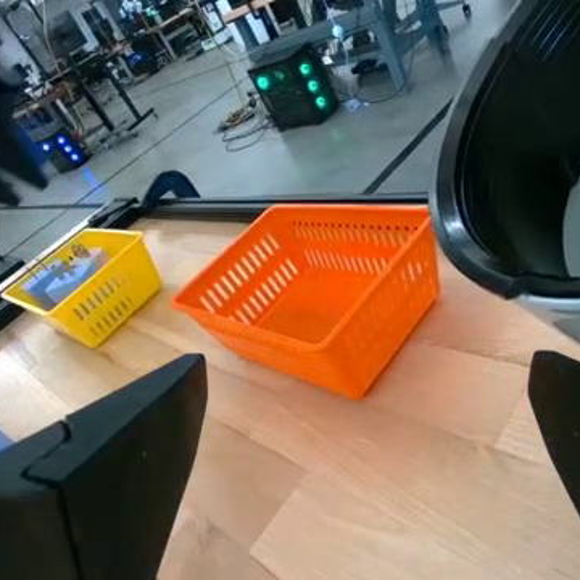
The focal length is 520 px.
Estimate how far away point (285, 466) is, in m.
0.27
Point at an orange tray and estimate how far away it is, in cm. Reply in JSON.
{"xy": [319, 298], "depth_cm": 37.0}
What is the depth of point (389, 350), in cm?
28.6
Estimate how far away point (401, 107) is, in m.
3.10
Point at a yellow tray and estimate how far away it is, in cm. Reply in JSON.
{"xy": [89, 281], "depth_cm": 44.1}
